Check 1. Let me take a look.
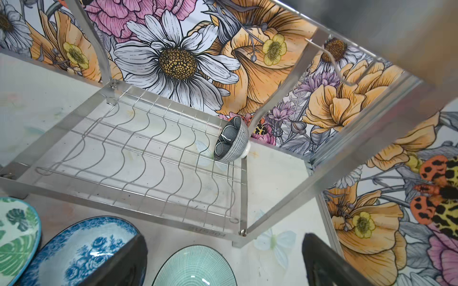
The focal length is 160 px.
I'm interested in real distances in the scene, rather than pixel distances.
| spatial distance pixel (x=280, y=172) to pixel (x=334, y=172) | 36 cm |
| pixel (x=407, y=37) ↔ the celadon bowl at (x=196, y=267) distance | 30 cm |
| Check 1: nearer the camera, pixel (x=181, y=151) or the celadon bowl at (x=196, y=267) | the celadon bowl at (x=196, y=267) |
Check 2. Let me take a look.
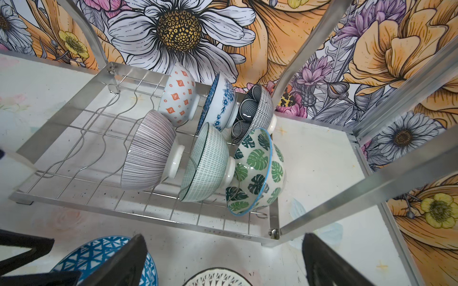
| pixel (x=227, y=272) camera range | 19 cm |
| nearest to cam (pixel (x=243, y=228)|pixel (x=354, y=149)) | pixel (x=243, y=228) |
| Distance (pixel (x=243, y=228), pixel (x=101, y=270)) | 24 cm |
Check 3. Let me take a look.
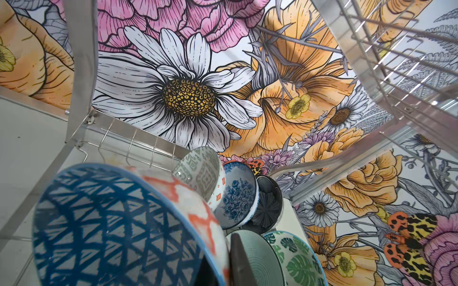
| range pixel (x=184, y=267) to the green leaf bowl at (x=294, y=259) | 25 cm |
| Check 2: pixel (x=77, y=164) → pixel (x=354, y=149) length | 65 cm |
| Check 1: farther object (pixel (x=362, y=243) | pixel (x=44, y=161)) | pixel (x=362, y=243) |
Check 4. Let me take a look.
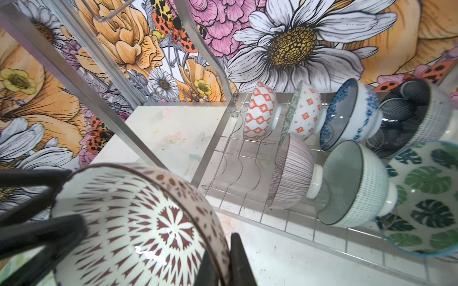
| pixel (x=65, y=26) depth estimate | 49 cm |
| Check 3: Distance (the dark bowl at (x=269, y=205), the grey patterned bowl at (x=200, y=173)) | 17 cm |
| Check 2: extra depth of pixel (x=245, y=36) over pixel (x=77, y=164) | 7 cm |
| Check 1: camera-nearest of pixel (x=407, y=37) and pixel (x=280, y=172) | pixel (x=407, y=37) |
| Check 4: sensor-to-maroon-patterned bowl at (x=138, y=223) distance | 12 cm |
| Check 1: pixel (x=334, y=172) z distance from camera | 16 cm |
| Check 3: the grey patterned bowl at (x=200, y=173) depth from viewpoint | 29 cm |
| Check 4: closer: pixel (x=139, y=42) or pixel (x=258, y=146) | pixel (x=258, y=146) |
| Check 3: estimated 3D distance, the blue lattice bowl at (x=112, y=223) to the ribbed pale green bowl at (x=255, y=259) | 19 cm |
